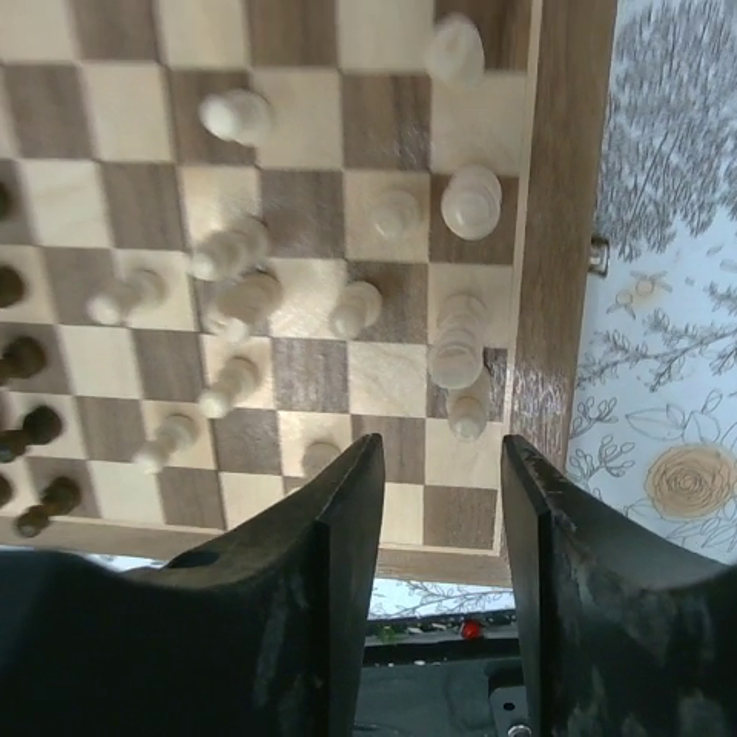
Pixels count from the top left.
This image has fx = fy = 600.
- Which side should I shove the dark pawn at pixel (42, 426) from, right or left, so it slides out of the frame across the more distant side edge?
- Left.
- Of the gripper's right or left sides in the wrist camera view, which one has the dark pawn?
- Left.
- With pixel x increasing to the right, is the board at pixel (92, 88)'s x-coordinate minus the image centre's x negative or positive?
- Negative.
